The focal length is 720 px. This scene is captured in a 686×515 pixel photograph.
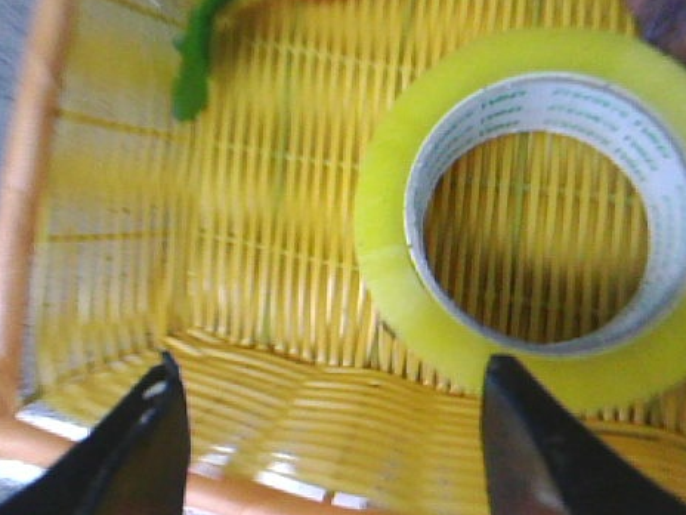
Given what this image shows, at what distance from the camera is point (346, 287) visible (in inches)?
10.44

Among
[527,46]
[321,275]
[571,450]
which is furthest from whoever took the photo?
[321,275]

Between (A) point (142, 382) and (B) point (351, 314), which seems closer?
(A) point (142, 382)

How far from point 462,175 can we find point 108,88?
131 mm

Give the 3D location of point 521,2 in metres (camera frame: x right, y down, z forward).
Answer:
(0.067, -0.096, 0.270)

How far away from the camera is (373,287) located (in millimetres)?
212

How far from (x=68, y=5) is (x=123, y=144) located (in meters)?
0.050

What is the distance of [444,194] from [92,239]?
0.412 ft

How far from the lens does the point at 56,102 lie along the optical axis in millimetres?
237

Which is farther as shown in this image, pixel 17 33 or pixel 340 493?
pixel 17 33

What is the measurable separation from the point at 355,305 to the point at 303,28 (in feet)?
0.369

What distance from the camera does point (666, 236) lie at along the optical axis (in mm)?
226

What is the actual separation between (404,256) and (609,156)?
0.093 meters

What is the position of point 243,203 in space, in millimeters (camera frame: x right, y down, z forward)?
(-38, -21, 276)

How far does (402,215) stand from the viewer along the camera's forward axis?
21.5 centimetres

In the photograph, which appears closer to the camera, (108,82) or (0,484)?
(108,82)

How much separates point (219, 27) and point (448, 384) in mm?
165

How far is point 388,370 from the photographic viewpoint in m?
0.259

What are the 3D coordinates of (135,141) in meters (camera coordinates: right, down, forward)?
(-0.076, -0.042, 0.262)

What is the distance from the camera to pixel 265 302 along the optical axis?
0.878 feet

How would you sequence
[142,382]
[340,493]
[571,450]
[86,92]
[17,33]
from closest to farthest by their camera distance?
1. [571,450]
2. [142,382]
3. [340,493]
4. [86,92]
5. [17,33]

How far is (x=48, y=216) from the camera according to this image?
0.235 metres

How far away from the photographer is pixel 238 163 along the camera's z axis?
27.7 centimetres
